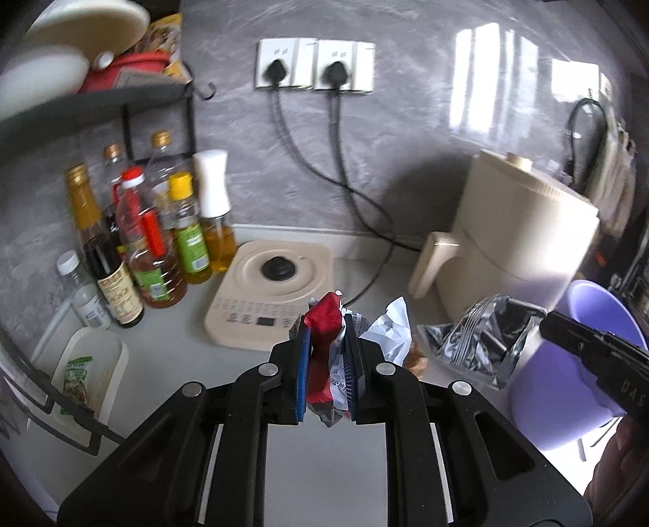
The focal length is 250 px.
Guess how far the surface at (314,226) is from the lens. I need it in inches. approx. 18.1 inches
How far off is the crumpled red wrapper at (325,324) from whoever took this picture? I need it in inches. approx. 4.5 inches
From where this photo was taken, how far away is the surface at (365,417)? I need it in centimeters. approx. 6.5 centimeters
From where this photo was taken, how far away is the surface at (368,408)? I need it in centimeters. approx. 6.4 centimeters
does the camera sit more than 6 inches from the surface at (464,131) yes
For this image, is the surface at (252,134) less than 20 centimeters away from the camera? no
